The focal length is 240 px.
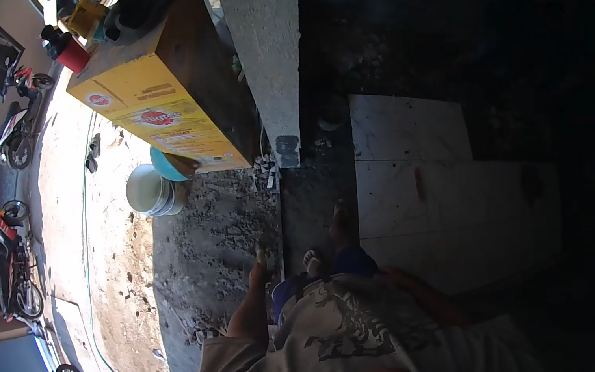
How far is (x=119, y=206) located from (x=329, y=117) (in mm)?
1959

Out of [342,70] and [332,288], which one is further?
[342,70]

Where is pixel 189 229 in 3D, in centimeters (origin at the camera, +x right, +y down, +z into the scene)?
(-75.9, 30.5, 156.0)

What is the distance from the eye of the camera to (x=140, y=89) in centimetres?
58.0

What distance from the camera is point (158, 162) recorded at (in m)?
1.188

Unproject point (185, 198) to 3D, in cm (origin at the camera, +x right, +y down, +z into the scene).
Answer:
(-79.8, 9.3, 160.4)

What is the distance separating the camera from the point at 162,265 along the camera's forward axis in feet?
5.133

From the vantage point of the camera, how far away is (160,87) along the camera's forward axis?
0.594 m

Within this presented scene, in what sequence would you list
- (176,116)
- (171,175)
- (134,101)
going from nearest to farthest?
1. (134,101)
2. (176,116)
3. (171,175)

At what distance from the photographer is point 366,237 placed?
1.493 metres

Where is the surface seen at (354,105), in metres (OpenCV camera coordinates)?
(0.396, -0.559, 1.587)

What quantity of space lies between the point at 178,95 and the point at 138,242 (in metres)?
1.670

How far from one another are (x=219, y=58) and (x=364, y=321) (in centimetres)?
118.5

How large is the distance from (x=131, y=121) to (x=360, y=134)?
1360 mm

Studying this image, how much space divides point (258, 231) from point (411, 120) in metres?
1.309

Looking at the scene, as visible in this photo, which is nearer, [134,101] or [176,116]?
[134,101]

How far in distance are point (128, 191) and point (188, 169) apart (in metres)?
0.438

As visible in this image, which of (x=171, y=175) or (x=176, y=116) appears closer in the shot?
(x=176, y=116)

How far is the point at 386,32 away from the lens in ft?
5.294

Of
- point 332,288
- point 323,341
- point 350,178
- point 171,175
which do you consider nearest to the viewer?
point 323,341

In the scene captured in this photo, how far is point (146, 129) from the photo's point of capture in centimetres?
85.9

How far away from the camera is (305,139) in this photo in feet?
5.175

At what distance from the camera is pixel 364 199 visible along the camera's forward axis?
151.8 centimetres
